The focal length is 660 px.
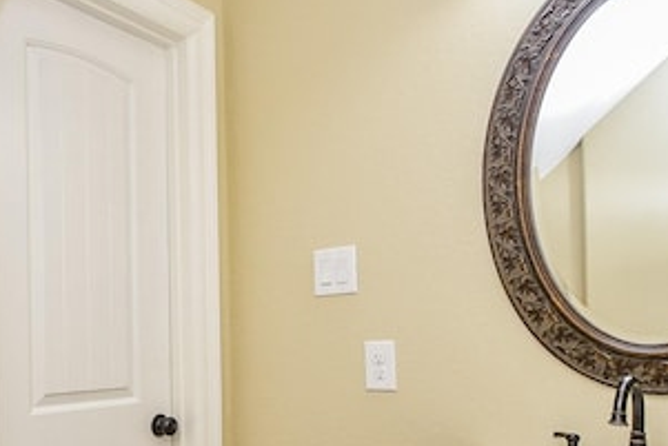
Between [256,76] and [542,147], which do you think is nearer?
[542,147]

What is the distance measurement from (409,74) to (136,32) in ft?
2.45

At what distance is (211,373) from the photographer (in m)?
1.78

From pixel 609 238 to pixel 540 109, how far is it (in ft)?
0.97

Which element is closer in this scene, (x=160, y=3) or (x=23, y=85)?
(x=23, y=85)

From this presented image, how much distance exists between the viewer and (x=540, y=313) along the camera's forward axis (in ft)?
4.69

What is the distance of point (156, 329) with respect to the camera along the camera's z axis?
69.0 inches

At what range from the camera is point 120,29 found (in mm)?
1797

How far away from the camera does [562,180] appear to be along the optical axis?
147 cm

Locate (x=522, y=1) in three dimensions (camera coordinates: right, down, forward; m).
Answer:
(0.37, -0.45, 1.55)

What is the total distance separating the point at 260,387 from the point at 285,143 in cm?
68

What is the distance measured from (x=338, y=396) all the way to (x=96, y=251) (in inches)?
28.7

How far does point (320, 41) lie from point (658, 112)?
2.67 ft

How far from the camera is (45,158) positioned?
154cm

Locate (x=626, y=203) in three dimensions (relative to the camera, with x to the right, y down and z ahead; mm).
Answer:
(542, -25, 1417)

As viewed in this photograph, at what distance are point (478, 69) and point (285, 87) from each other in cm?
54

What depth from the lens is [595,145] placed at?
145 centimetres

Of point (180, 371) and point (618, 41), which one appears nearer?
point (618, 41)

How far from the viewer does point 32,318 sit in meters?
1.45

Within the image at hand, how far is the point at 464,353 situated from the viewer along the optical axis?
1.51 meters

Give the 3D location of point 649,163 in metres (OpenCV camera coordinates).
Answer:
(0.57, -0.10, 1.41)
